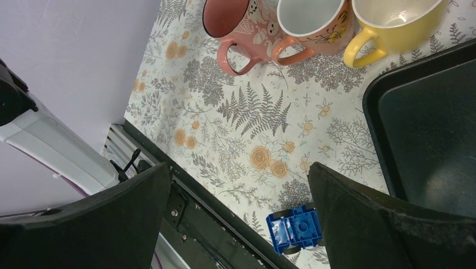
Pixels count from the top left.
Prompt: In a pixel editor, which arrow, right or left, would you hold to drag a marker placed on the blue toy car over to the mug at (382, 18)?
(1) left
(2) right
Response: 2

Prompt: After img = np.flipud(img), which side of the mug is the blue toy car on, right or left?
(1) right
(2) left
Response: 2

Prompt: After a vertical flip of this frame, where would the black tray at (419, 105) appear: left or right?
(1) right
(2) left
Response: 1

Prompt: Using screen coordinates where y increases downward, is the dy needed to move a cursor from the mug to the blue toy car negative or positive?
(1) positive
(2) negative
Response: 1

